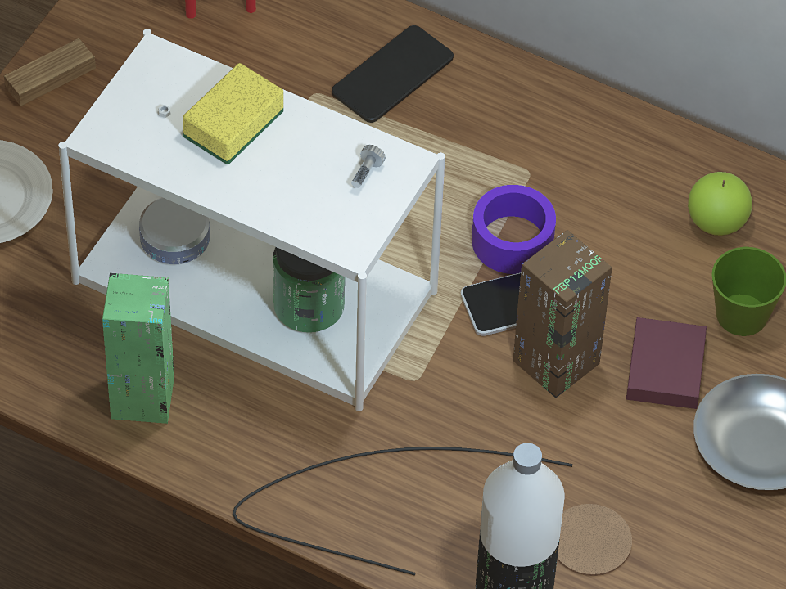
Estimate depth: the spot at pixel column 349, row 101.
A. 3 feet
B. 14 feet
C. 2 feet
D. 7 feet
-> B
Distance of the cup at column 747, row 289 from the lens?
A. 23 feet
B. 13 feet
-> B
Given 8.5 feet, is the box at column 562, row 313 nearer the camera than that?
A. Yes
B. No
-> B
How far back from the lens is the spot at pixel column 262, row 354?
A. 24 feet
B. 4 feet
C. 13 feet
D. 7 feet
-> C
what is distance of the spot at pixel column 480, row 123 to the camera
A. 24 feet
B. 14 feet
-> B
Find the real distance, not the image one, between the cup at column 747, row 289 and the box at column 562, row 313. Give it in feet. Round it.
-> 1 foot
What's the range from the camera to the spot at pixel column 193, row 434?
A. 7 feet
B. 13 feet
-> B
